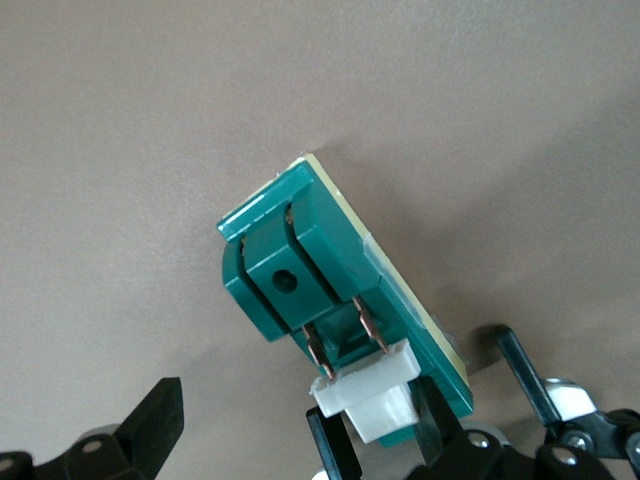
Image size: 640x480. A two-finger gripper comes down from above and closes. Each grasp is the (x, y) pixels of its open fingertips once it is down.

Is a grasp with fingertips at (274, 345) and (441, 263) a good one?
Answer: Yes

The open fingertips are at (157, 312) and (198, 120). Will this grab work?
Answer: No

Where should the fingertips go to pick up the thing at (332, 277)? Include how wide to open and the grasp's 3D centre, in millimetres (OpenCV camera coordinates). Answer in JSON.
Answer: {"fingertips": [[285, 346], [420, 266]], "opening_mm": 67, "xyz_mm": [10, 27, 155]}

